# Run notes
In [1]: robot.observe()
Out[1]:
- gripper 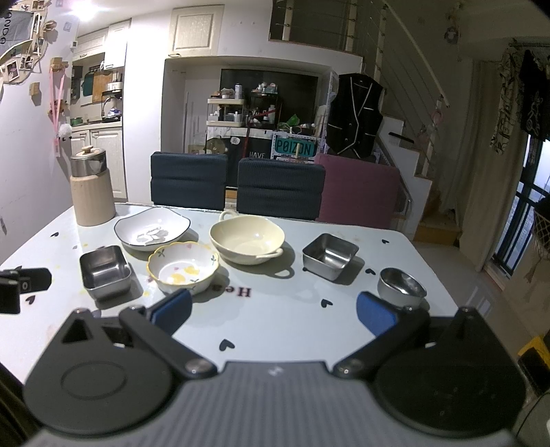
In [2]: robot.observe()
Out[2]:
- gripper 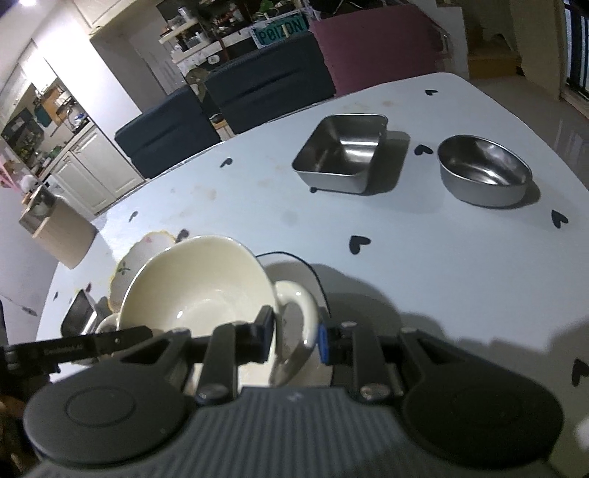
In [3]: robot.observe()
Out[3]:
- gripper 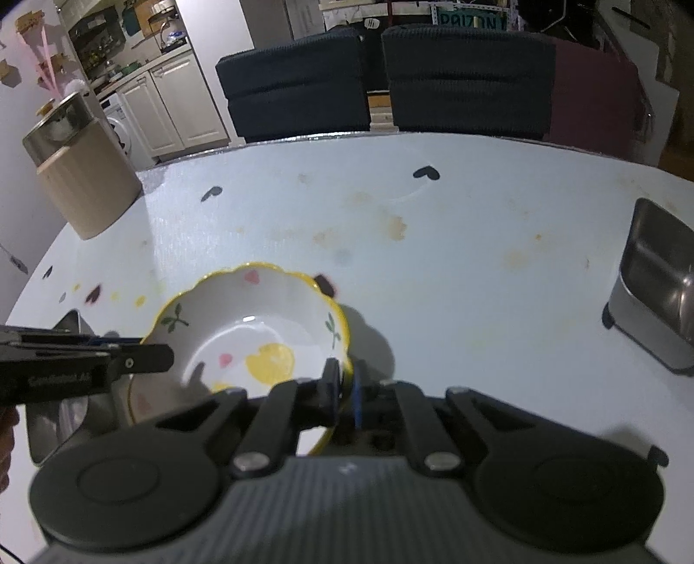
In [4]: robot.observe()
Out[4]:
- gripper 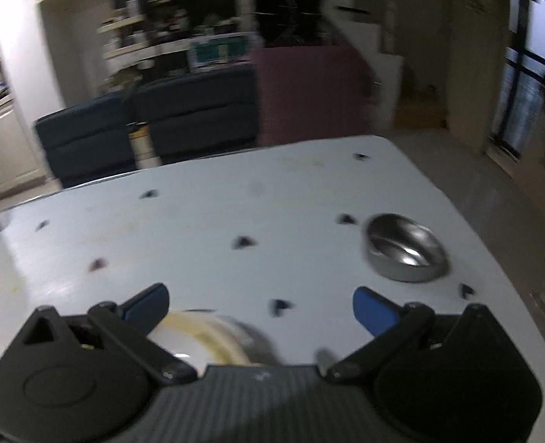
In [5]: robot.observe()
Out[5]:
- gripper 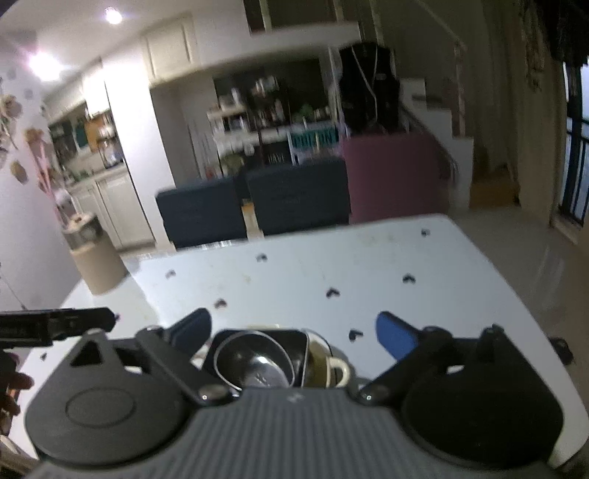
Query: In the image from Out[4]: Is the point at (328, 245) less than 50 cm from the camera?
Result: yes
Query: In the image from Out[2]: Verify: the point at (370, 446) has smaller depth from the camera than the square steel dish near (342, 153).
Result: yes
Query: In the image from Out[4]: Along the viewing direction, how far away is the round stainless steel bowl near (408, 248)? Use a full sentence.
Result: The estimated depth of the round stainless steel bowl near (408, 248) from the camera is 32 cm.
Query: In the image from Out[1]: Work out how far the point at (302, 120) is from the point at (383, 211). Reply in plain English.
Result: Straight-line distance, the point at (302, 120) to the point at (383, 211): 115 cm.
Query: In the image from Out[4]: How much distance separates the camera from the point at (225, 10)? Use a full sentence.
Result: The estimated depth of the point at (225, 10) from the camera is 167 cm.
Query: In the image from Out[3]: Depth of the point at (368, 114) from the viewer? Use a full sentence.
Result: The distance from the camera to the point at (368, 114) is 68 cm.
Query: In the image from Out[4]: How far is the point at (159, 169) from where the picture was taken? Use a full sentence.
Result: The camera is separated from the point at (159, 169) by 52 cm.
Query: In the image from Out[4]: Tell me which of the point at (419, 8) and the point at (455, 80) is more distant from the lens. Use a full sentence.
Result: Comparing the point at (455, 80) and the point at (419, 8), the more distant object is the point at (455, 80).
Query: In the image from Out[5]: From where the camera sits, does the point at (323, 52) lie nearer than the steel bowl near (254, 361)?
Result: no
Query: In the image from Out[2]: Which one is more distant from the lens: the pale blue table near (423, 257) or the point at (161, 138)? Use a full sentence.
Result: Checking the pale blue table near (423, 257) against the point at (161, 138), the farther from the camera turns out to be the point at (161, 138).
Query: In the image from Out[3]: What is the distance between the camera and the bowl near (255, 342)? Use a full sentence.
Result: Looking through the camera, the bowl near (255, 342) is about 20 cm away.
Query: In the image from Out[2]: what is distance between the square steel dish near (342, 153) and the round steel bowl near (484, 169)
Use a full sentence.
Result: The square steel dish near (342, 153) and the round steel bowl near (484, 169) sit about 21 cm from each other.
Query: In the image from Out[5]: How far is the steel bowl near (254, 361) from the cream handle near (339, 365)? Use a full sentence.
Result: The real-world distance between the steel bowl near (254, 361) and the cream handle near (339, 365) is approximately 11 cm.
